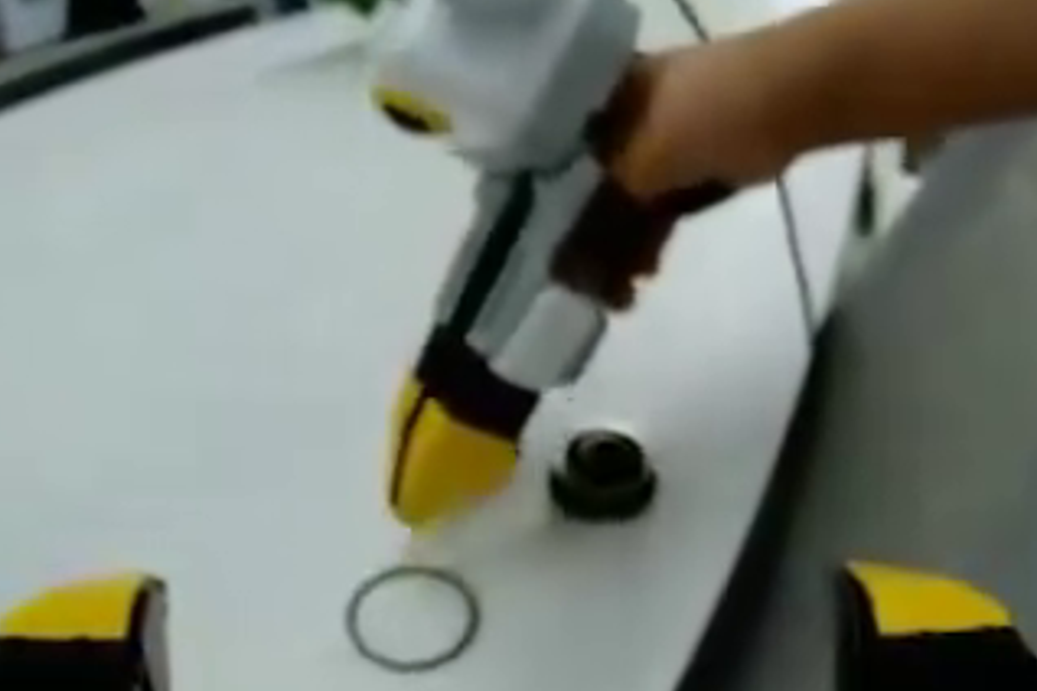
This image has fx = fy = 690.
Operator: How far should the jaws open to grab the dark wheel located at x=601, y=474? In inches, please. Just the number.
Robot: 1.5
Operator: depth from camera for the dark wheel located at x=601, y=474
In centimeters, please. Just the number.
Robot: 25.0
